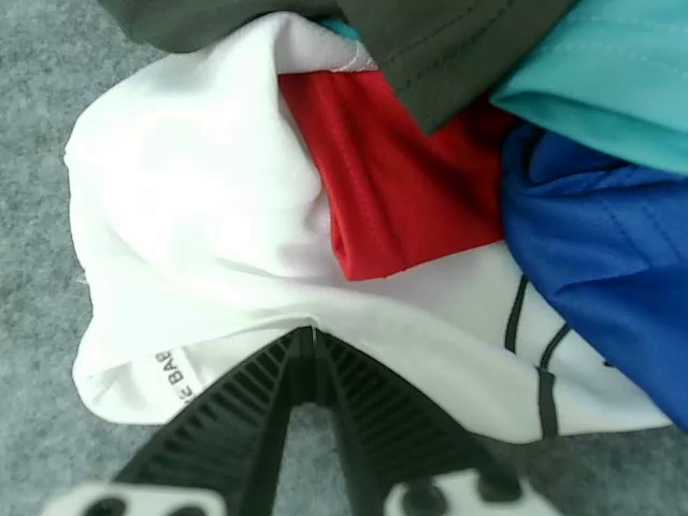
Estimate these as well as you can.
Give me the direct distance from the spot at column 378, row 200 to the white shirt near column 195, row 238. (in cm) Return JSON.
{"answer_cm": 5.0}
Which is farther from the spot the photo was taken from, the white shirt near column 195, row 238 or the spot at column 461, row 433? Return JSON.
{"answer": "white shirt near column 195, row 238"}
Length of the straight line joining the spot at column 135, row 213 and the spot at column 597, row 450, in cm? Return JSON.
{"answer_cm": 14.4}
